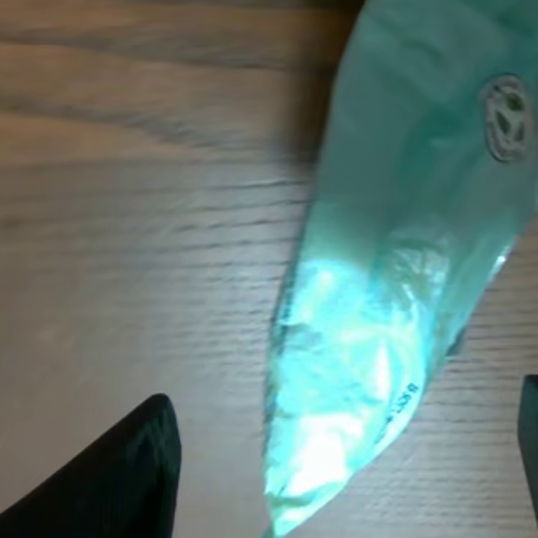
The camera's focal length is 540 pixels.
distance gripper fingertips→the teal packet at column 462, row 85? Say it as you would aloud. Six centimetres
